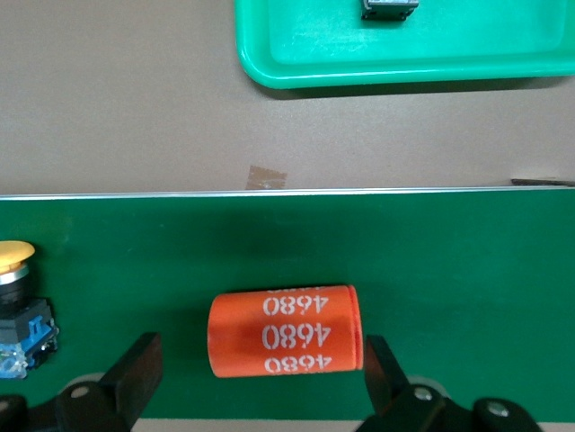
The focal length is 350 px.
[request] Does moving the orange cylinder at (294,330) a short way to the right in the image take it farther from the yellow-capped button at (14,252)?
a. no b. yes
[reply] b. yes
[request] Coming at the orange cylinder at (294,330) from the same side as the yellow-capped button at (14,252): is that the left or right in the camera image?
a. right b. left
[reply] b. left
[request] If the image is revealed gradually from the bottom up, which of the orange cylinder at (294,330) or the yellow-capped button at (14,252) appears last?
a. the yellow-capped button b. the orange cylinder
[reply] a. the yellow-capped button
